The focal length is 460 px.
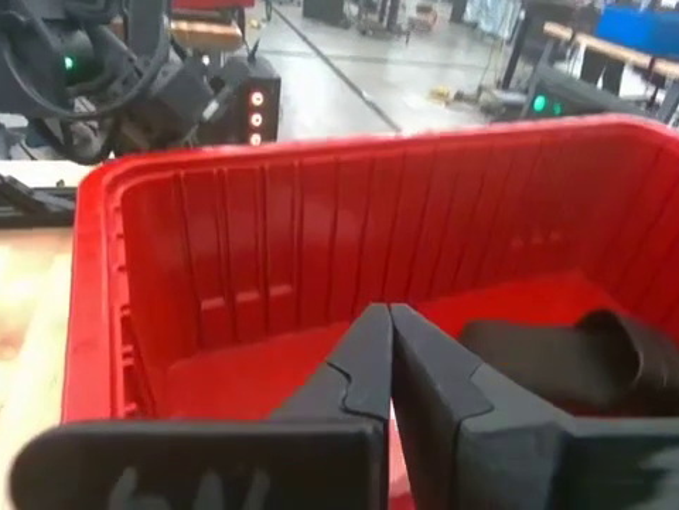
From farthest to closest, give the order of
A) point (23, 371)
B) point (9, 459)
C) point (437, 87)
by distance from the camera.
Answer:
point (437, 87)
point (23, 371)
point (9, 459)

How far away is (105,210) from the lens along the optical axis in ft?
0.94

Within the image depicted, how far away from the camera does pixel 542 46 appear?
143.49 inches

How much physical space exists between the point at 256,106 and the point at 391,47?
3414 mm

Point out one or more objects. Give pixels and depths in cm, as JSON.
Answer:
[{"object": "black slide", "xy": [604, 361], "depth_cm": 43.2}]

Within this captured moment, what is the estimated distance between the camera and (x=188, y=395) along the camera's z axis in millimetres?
410

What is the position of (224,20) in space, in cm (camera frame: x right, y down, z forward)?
(-43.6, -88.8, 173.6)

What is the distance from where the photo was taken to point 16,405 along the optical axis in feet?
1.27

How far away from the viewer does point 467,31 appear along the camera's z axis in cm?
567.8

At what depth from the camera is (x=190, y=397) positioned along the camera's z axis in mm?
409

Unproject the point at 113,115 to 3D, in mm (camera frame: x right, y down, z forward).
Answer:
(-175, -108, 358)

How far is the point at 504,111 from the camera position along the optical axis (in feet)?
12.62

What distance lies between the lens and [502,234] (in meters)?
0.52

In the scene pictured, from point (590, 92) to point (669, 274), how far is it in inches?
120.55

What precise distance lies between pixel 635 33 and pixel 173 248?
11.193 ft

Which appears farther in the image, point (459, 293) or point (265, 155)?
point (459, 293)

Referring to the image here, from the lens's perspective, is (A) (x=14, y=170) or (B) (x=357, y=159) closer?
(B) (x=357, y=159)

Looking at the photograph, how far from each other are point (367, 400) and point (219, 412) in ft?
1.23
